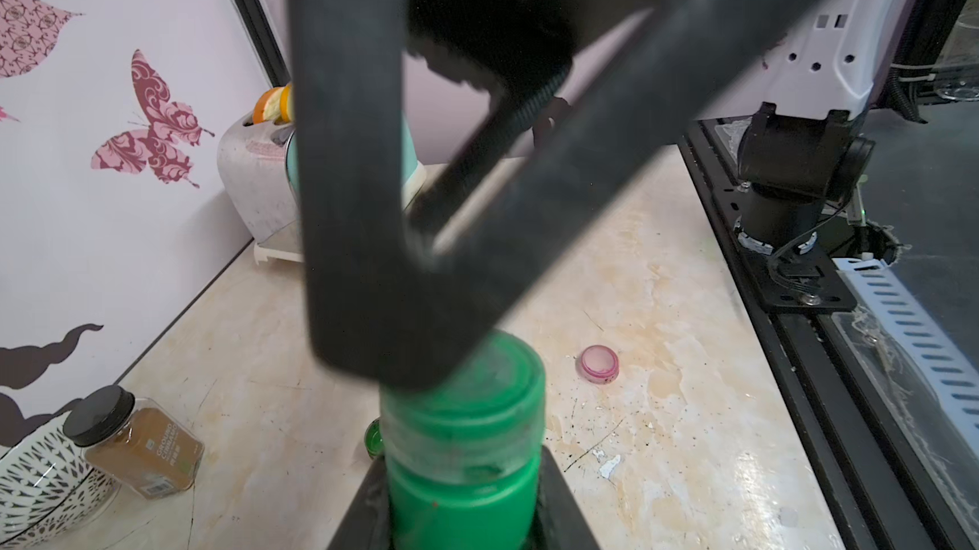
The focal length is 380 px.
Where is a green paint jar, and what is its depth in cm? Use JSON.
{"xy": [464, 431], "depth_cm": 6.4}
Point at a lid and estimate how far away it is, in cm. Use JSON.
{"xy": [103, 410], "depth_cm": 30.2}
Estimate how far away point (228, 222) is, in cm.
68.1
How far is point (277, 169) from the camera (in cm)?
46.1
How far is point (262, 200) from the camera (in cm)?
50.4
